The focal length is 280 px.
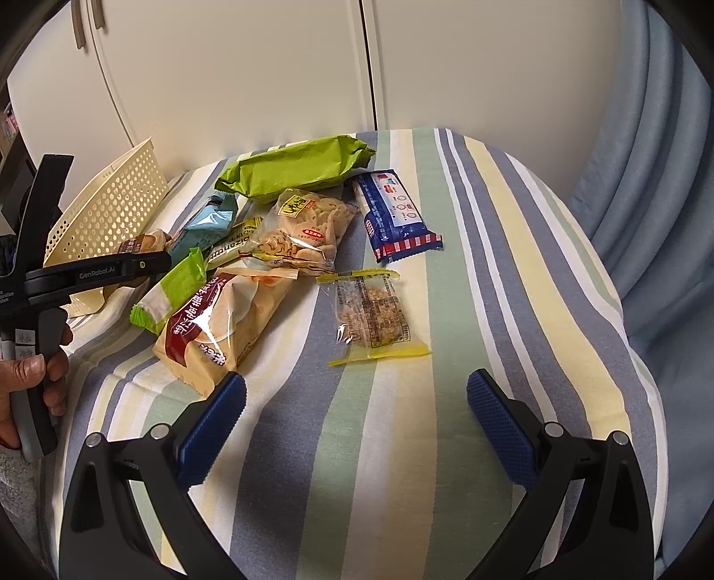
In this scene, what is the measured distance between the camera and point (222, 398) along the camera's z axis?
0.087 m

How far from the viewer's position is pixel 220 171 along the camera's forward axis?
365 mm

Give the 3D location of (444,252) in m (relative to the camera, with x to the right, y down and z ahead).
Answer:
(0.072, -0.034, 0.216)

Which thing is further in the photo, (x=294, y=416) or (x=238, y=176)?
(x=238, y=176)

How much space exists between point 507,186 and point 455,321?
20.2 cm

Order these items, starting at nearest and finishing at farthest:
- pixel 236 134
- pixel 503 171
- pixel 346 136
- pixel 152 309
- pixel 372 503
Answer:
pixel 372 503, pixel 152 309, pixel 346 136, pixel 503 171, pixel 236 134

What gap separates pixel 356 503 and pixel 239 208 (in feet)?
1.014

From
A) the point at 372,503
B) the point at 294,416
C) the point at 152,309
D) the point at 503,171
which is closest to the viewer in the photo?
the point at 372,503

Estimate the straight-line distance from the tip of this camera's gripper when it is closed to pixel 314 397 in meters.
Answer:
0.026

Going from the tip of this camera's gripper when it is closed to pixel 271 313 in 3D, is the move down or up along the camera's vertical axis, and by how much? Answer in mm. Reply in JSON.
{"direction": "up", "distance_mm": 23}

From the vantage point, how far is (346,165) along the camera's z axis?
228 millimetres

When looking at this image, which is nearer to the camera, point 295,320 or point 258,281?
point 258,281

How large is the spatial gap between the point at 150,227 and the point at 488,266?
0.424m

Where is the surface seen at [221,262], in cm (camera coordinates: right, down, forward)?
(-12.4, -2.9, 23.1)

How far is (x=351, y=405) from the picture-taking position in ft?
0.401

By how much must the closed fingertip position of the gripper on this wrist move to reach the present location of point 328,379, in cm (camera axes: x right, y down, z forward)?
(-1.6, 0.9, 1.4)

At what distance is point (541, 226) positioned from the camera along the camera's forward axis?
21.9cm

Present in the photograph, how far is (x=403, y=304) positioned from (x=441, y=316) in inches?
1.15

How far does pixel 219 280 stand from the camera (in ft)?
0.536

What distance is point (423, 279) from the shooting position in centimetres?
20.2

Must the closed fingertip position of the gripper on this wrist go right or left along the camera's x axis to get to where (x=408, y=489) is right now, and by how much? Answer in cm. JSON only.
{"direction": "right", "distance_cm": 2.0}

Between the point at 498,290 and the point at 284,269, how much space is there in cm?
15.5

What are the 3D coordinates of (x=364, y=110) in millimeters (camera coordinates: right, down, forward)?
(12, -263, 331)

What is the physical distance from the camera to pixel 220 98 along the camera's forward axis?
0.984ft

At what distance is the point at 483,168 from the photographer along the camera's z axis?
288 mm

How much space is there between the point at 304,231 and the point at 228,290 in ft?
0.223

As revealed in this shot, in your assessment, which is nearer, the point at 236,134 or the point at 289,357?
the point at 289,357
